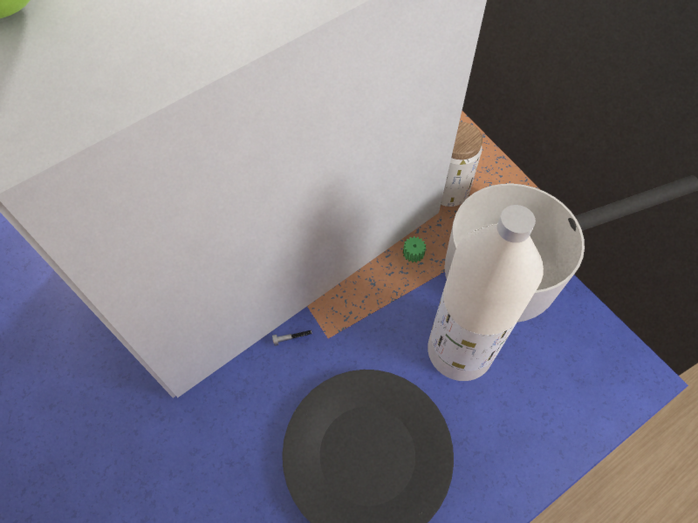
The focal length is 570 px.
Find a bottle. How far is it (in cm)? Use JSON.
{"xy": [485, 295], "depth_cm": 54.5}
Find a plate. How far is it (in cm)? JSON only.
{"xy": [367, 451], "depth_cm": 69.8}
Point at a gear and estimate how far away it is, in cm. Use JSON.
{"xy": [414, 249], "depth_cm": 82.1}
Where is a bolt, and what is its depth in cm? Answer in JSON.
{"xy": [289, 336], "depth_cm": 76.7}
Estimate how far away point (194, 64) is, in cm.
42.1
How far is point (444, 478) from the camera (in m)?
0.67
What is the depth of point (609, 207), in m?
0.76
